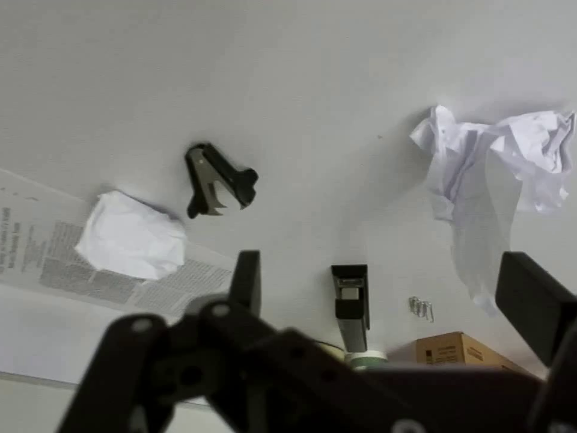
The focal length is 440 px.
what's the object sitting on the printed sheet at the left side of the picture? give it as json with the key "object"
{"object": "crumpled white paper"}
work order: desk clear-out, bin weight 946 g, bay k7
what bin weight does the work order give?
946 g
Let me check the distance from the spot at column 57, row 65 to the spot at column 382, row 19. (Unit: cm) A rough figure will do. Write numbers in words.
eighteen centimetres
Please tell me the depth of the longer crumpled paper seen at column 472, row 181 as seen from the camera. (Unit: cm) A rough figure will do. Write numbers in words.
twenty-six centimetres
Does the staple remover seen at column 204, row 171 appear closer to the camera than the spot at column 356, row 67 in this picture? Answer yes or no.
no
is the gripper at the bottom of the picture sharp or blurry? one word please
blurry
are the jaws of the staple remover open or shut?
open
